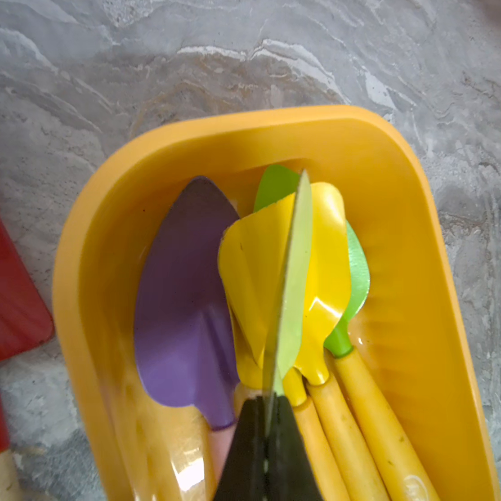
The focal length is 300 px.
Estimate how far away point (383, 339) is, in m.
0.195
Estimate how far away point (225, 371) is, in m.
0.144
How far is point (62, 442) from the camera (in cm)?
12.7
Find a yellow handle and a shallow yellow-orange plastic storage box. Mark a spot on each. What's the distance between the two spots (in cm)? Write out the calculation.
Yellow handle: pixel (406, 479), depth ~ 16.8 cm
Shallow yellow-orange plastic storage box: pixel (340, 142), depth ~ 14.7 cm
Offset across the image ~ 17.4 cm
Depth offset = 16.8 - 14.7 = 2.1 cm
Straight-line distance = sqrt(offset across the image**2 + depth offset**2) = sqrt(17.4**2 + 2.1**2) = 17.5 cm
